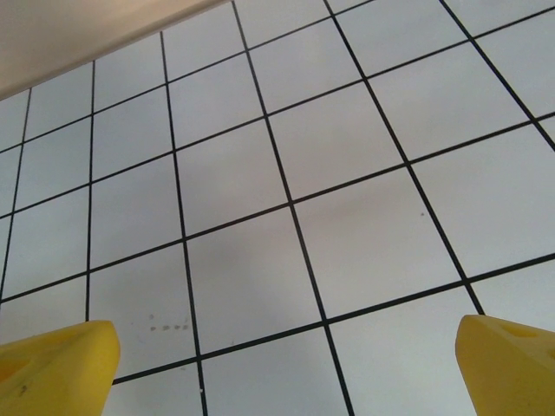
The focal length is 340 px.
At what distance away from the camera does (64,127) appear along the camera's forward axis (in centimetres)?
40.9

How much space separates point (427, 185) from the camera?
0.265 m

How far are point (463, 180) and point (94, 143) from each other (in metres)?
0.373

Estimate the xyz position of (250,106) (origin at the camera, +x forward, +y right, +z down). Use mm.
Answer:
(346, -27, -107)

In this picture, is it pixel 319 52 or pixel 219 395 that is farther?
pixel 319 52

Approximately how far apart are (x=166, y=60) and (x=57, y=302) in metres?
0.291

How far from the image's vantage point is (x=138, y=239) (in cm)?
31.6

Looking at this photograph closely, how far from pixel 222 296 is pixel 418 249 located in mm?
154

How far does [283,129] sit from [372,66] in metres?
0.105

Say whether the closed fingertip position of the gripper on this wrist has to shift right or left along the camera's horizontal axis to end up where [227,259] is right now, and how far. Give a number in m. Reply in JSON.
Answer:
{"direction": "left", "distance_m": 0.043}

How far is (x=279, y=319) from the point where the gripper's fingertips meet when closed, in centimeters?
16.7

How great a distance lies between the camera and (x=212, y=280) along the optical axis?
28.0 centimetres

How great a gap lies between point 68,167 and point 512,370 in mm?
427

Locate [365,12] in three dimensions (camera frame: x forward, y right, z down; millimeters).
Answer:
(356, 93, -209)

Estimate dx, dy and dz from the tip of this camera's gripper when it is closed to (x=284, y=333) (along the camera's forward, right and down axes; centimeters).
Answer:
(15.7, 0.3, 5.4)

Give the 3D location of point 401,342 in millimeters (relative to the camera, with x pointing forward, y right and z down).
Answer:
(227, 83, 87)

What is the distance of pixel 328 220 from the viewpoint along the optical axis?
27.5 centimetres

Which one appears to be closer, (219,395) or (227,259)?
(219,395)

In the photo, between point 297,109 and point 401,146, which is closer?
point 401,146

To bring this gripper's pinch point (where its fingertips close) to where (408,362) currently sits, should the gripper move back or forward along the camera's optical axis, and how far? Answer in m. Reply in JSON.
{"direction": "forward", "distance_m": 0.128}

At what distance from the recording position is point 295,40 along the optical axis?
0.366 m

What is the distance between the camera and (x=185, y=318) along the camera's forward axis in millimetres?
273

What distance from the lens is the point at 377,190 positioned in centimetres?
27.5

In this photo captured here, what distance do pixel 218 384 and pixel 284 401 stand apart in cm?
5.0

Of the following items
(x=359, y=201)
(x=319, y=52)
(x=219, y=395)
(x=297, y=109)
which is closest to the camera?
(x=219, y=395)

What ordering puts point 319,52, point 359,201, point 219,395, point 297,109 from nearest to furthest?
point 219,395, point 359,201, point 297,109, point 319,52

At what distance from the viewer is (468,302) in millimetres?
226
